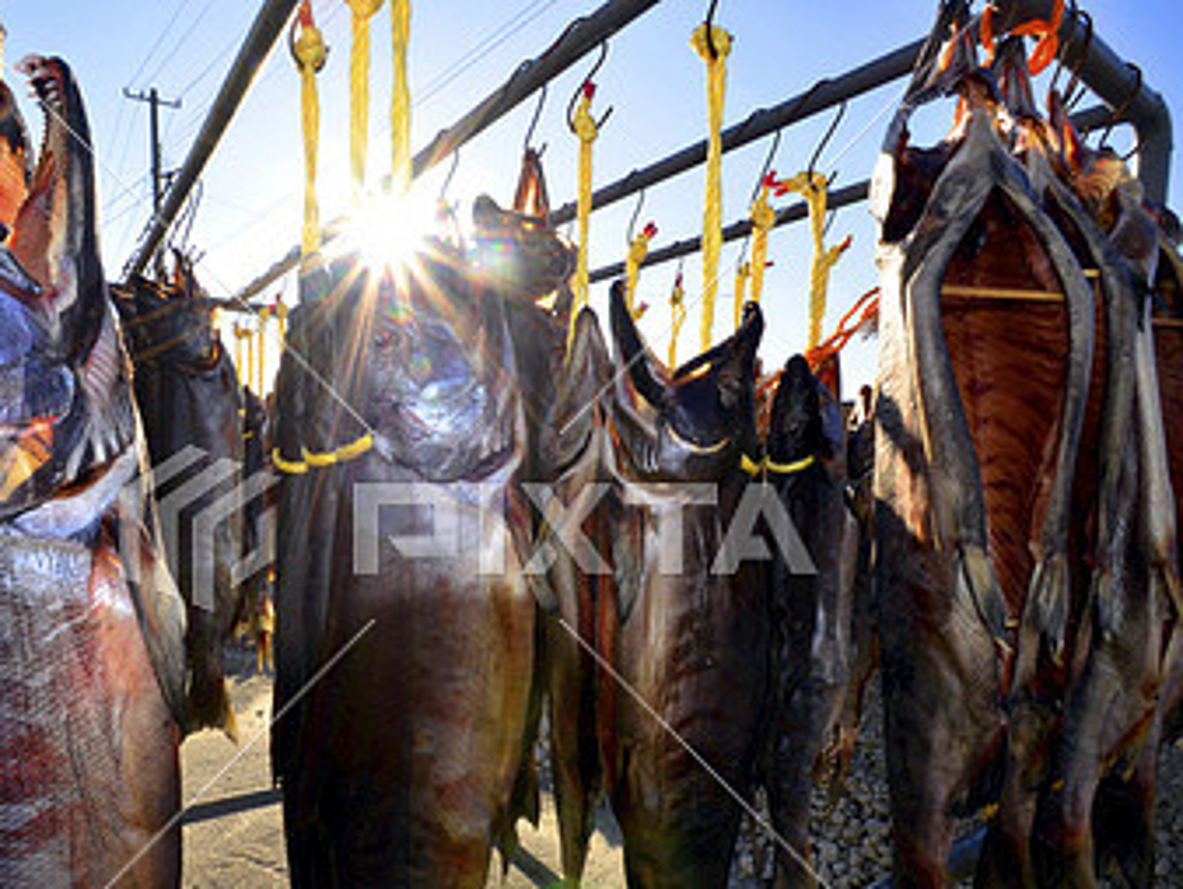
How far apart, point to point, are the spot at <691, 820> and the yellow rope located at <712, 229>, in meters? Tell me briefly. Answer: Just about 0.443 metres.
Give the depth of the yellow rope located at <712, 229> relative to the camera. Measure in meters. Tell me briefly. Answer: It's roughly 0.687 metres from the lens.
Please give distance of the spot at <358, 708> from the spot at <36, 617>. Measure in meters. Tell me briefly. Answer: About 0.222 metres, straight-line.
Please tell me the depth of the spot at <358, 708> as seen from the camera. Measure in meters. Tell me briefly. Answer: It's 0.613 metres away.
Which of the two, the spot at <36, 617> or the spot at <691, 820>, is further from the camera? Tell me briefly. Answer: The spot at <691, 820>, it's more distant.
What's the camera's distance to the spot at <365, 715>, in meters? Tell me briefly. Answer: Looks like 0.613 metres.
